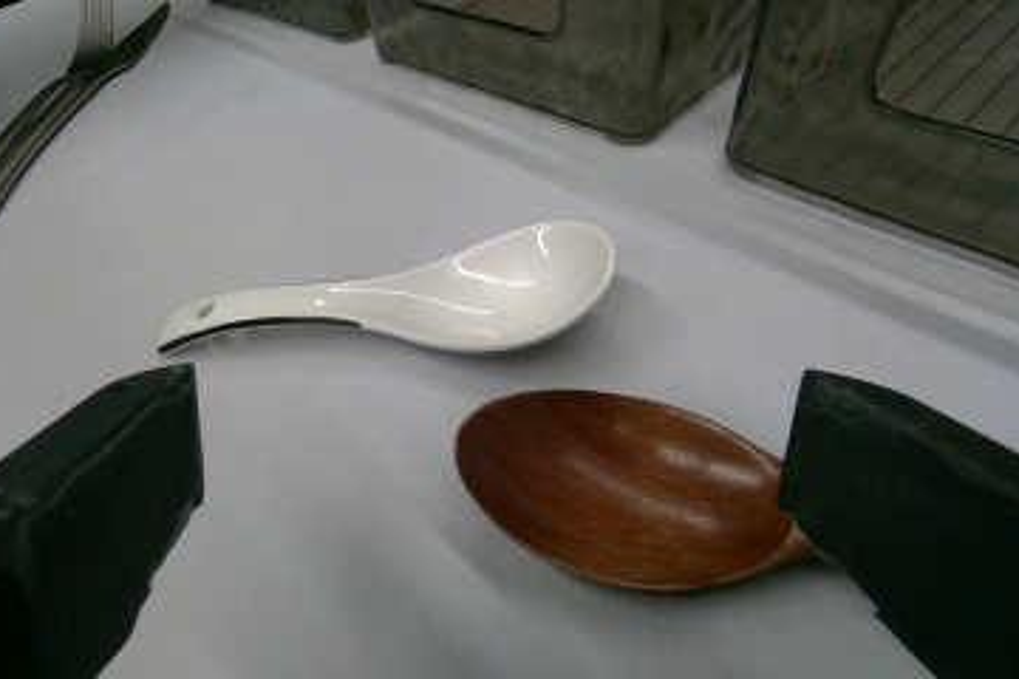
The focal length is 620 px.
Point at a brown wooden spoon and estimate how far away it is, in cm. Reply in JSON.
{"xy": [612, 479], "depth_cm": 12.4}
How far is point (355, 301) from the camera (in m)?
0.169
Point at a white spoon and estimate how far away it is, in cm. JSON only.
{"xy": [488, 301], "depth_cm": 16.4}
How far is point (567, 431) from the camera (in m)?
0.130
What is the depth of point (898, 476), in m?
0.067
